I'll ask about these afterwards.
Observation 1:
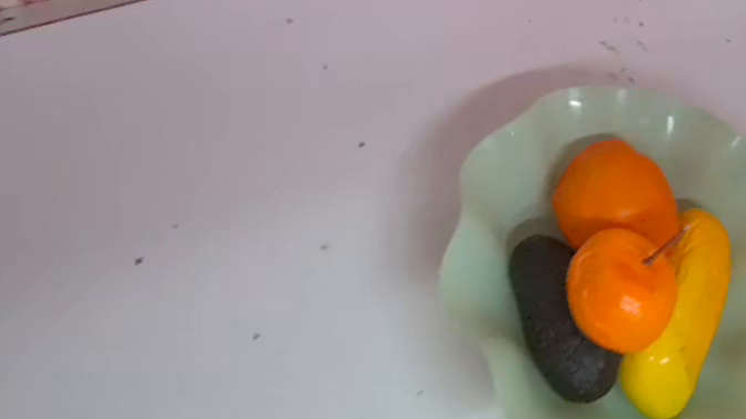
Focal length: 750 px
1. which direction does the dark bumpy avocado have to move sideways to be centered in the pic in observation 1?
left
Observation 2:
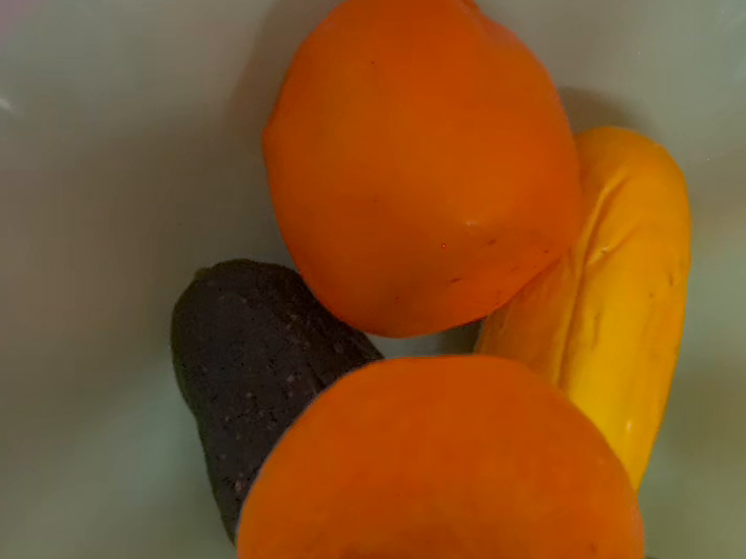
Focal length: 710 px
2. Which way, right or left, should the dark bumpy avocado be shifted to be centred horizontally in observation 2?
right
